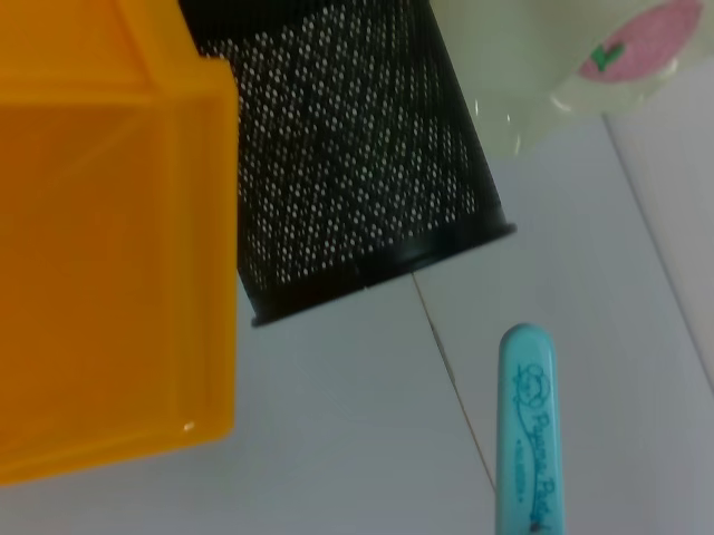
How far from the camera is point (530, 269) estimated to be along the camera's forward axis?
62.9 centimetres

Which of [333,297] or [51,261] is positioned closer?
[51,261]

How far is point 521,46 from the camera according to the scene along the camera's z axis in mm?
244

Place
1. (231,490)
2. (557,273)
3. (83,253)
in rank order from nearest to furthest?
(83,253) < (231,490) < (557,273)

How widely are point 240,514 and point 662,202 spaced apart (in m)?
0.631

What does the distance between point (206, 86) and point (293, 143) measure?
0.051 m

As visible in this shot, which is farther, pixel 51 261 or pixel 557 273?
pixel 557 273

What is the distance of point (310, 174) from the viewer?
0.165 metres

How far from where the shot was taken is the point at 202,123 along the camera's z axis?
0.119 metres

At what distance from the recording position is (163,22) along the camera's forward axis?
11.4 cm

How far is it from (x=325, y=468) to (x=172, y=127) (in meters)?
0.342

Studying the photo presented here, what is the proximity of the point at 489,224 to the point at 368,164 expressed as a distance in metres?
0.036

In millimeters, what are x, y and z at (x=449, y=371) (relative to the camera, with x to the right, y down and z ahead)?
(66, 80, 524)

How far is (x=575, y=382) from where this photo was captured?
0.629m

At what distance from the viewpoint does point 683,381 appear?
76.8 cm

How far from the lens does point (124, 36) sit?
0.357 feet

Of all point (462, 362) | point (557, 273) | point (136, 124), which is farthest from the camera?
point (557, 273)

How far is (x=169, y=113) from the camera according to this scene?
116 millimetres

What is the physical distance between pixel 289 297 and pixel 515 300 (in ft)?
1.505

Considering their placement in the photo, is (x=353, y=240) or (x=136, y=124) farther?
(x=353, y=240)

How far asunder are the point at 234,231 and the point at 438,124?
0.229 feet

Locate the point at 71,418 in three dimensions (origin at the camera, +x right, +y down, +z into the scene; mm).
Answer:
(-67, 34, 155)

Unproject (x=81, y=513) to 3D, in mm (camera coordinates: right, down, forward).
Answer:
(-134, 116, 325)
